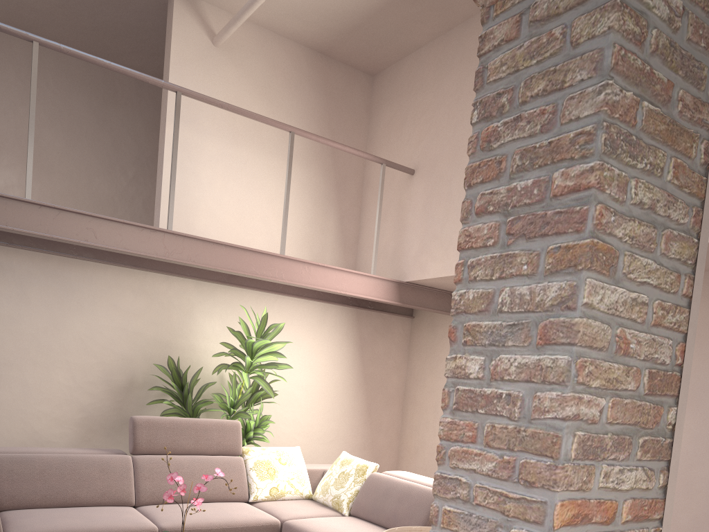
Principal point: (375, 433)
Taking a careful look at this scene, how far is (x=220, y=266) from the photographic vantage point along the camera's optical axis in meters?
4.60

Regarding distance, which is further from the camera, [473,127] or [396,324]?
[396,324]

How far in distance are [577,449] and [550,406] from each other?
0.35 feet

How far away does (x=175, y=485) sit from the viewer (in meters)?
4.20

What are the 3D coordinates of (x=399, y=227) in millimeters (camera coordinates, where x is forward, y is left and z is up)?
(5648, -210, 1855)

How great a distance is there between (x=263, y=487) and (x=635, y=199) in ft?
11.7

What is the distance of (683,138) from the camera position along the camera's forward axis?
1.42m

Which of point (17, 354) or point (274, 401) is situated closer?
point (17, 354)

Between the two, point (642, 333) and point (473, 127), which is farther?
point (473, 127)

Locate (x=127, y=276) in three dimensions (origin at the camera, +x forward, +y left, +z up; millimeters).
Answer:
(4904, 1938, 1227)

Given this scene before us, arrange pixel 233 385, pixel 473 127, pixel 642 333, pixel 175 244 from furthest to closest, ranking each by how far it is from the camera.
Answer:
1. pixel 233 385
2. pixel 175 244
3. pixel 473 127
4. pixel 642 333

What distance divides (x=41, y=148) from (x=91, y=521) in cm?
439

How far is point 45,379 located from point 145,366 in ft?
2.41

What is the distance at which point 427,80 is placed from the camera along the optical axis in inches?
212

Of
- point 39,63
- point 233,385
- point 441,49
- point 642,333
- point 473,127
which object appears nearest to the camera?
point 642,333

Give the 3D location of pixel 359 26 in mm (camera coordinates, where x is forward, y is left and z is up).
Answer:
(5236, 140, 3395)

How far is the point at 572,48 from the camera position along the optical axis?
1.32 metres

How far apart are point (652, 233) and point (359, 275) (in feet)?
13.4

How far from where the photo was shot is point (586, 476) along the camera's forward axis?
1.36m

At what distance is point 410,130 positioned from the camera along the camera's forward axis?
18.2 ft

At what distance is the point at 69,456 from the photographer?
3.91 metres

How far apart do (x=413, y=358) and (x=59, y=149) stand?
4.01 m

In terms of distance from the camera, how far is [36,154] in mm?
6010
